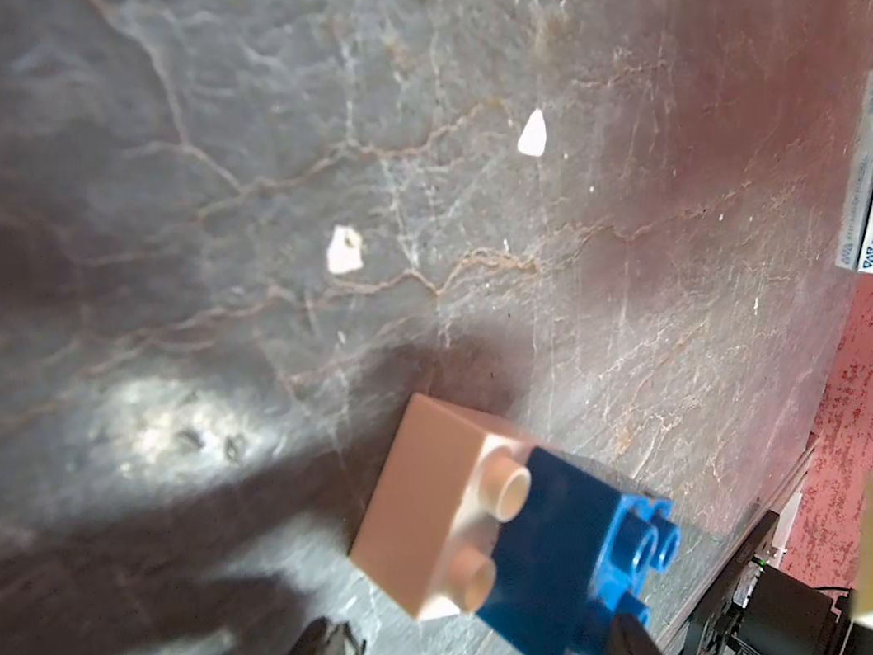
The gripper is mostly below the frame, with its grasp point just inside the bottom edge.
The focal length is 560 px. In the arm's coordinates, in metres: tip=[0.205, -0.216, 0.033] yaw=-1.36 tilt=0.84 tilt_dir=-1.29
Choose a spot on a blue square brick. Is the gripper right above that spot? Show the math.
Blue square brick: pixel (567, 567)
Spot straight below the gripper: (443, 620)
Offset right in the image ≈ 0.016 m
Offset up in the image ≈ 0.010 m
Image right, in the arm's axes = (cos(yaw), sin(yaw)) = (cos(-1.36), sin(-1.36)) = (0.209, -0.978)
Image up, in the arm's axes = (-sin(yaw), cos(yaw)) = (0.978, 0.209)
Move = offset right × image right + offset up × image up = 0.016 × (0.209, -0.978) + 0.010 × (0.978, 0.209) = (0.013, -0.014) m
New position = tip + move = (0.205, -0.216) + (0.013, -0.014) = (0.218, -0.230) m
Length of the move = √(0.013² + (-0.014)²) = 0.019 m
Lined up (within 0.02 m)? 0.019 < 0.02, so yes
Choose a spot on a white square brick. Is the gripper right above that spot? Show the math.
White square brick: pixel (440, 514)
Spot straight below the gripper: (443, 620)
Offset right in the image ≈ 0.003 m
Offset up in the image ≈ 0.019 m
Image right, in the arm's axes = (cos(yaw), sin(yaw)) = (cos(-1.36), sin(-1.36)) = (0.209, -0.978)
Image up, in the arm's axes = (-sin(yaw), cos(yaw)) = (0.978, 0.209)
Move = offset right × image right + offset up × image up = 0.003 × (0.209, -0.978) + 0.019 × (0.978, 0.209) = (0.019, 0.001) m
New position = tip + move = (0.205, -0.216) + (0.019, 0.001) = (0.224, -0.215) m
Length of the move = √(0.019² + 0.001²) = 0.019 m
Lined up (within 0.02 m)? 0.019 < 0.02, so yes
